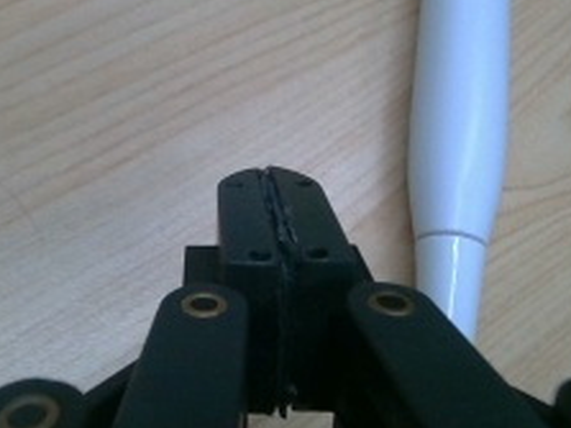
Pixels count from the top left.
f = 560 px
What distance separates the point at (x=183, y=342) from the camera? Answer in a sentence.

From the lens, the point at (x=183, y=342) is about 65 mm away.

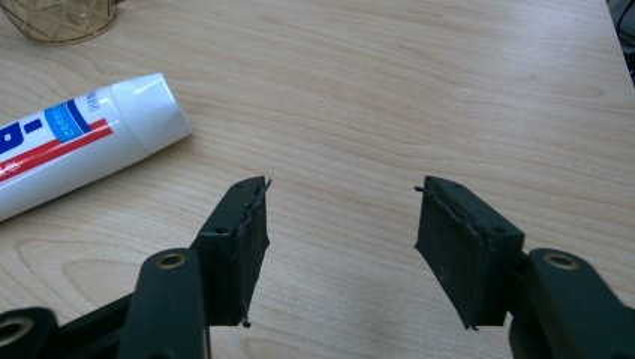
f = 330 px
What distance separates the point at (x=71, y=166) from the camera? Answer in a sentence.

From the lens, the point at (x=71, y=166) is about 150 mm away.

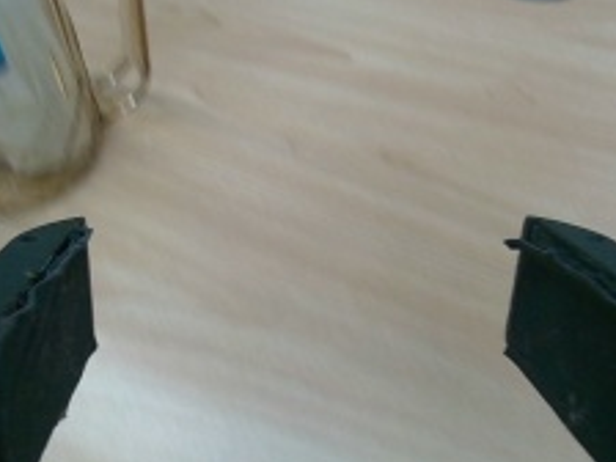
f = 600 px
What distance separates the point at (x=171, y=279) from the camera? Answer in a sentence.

From the lens, the point at (x=171, y=279) is about 212 mm away.

